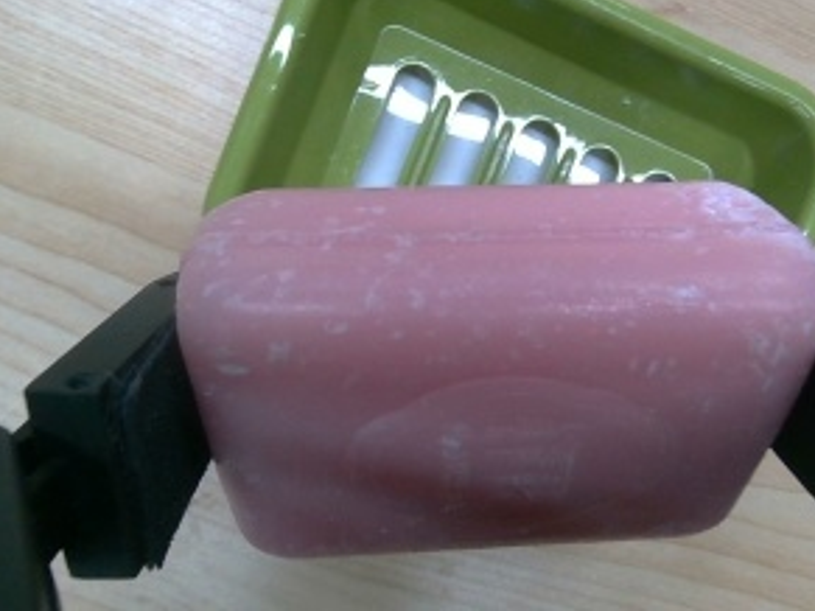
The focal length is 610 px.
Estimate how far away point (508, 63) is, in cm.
14.8
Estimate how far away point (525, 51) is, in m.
0.145
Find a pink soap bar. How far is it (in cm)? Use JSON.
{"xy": [497, 365], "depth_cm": 6.2}
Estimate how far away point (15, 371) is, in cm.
15.8
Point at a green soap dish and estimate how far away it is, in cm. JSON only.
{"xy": [457, 71], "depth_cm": 14.9}
